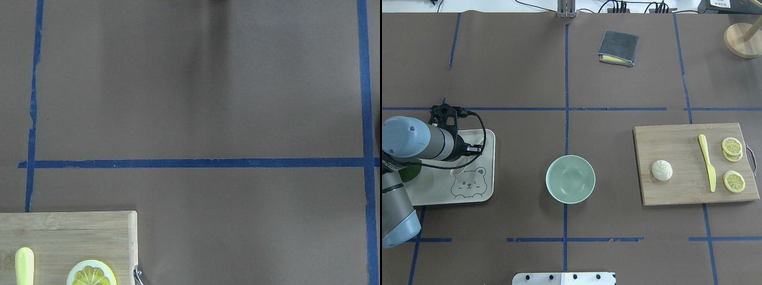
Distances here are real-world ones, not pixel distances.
Q: How distant is the spot at (x=216, y=57) from the spot at (x=351, y=183)?
A: About 210 millimeters
Q: Do you think the spot at (x=351, y=183) or the spot at (x=54, y=104) is closer to the camera?
A: The spot at (x=351, y=183)
Q: how far away is the spot at (x=189, y=146) from the camera in this shot
A: About 414 millimeters
Q: need distance the spot at (x=121, y=121) to the spot at (x=187, y=18)
A: About 150 millimeters
Q: How far into the scene is the spot at (x=121, y=121), counting from the camera?
A: About 434 millimeters
Q: Tell me the distance between the camera and the spot at (x=216, y=57).
A: About 416 millimeters
Q: the depth at the spot at (x=124, y=82)?
A: About 437 millimeters
